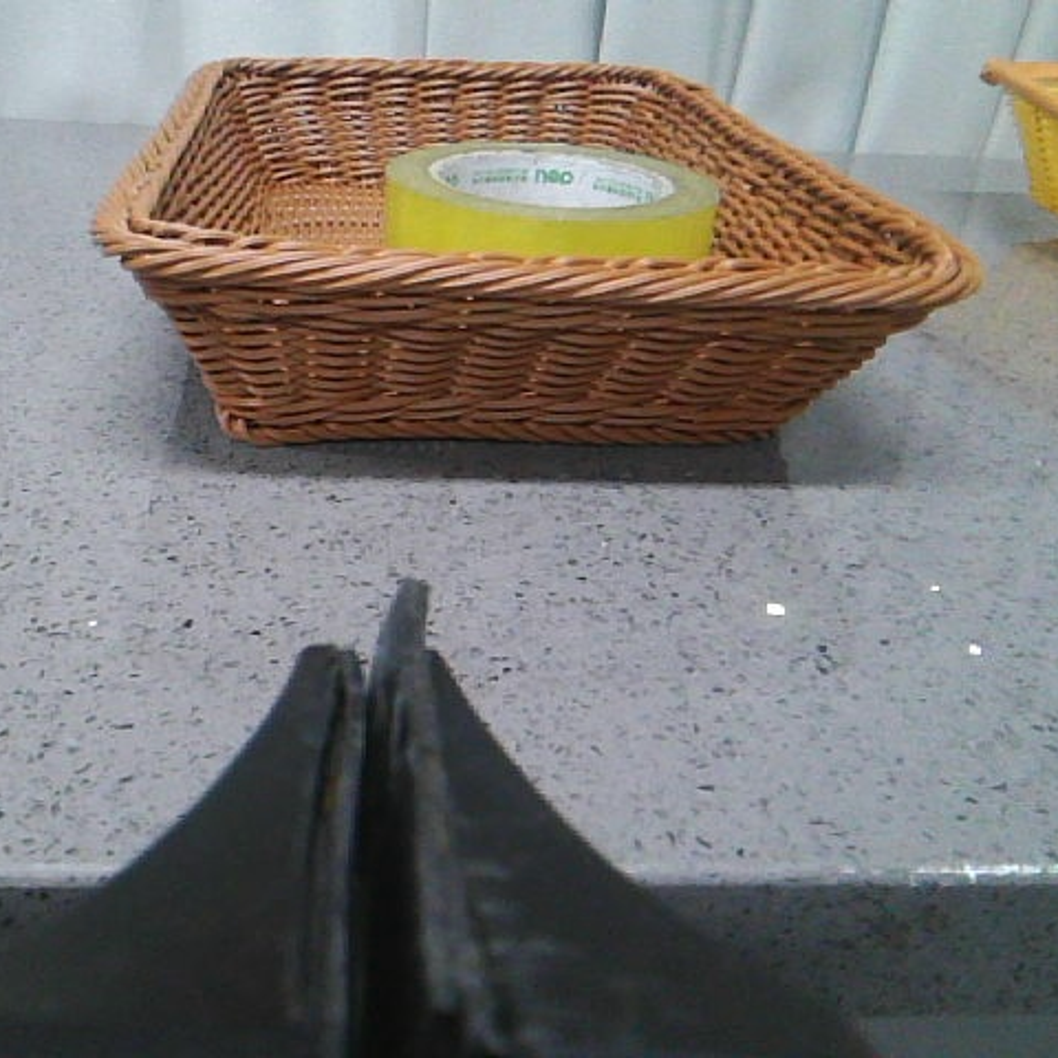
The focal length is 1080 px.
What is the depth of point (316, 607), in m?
0.250
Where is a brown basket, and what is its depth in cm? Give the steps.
Pixel: (525, 355)
Endpoints: (104, 252), (970, 252)
Size in pixels = 970 - 104 = 866 px
Physical size ≈ 23.3 cm
Depth = focal length * physical size / size in pixels = 1080 * 23.3 / 866 = 29.1 cm
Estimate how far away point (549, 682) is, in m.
0.230
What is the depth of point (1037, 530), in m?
0.298
